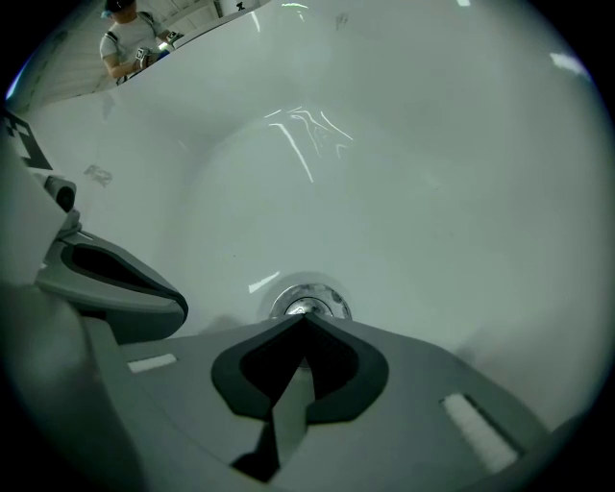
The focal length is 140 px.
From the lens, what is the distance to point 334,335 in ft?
0.226

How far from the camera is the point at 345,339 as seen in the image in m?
0.065

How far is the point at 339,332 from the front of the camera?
7.1 centimetres

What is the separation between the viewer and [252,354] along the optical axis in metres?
0.055

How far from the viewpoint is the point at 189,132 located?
0.397 m

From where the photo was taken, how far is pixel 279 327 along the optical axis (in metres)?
0.085

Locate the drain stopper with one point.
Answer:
(309,306)

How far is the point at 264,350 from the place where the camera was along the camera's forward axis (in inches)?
2.42
